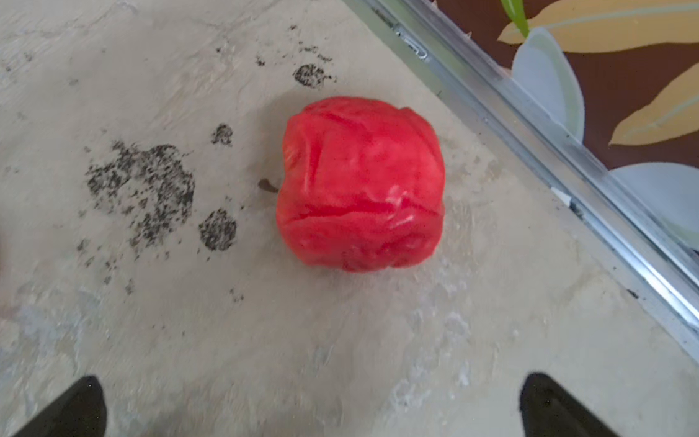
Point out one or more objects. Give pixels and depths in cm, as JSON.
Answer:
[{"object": "red apple", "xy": [360, 184], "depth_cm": 14.9}]

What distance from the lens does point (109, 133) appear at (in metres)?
0.207

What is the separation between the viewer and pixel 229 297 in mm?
195

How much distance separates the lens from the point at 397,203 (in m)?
0.150

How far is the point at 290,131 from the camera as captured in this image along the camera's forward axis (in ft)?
0.529

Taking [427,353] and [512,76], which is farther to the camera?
[512,76]

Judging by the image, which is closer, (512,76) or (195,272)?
(195,272)

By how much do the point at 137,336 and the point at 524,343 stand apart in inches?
6.89

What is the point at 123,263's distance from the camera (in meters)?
0.192

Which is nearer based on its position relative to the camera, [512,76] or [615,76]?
[615,76]

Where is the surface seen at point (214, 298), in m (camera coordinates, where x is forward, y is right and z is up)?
(0.194, -0.063, -0.034)

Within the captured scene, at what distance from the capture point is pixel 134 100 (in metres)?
0.214

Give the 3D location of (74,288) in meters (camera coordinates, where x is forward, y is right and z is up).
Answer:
(0.187, -0.127, -0.030)

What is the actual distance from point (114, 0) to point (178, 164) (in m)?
0.113

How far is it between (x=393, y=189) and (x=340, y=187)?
19mm

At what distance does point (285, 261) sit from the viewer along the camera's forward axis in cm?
20.3

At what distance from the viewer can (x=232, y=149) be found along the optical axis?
213mm

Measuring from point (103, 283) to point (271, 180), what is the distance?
0.295ft
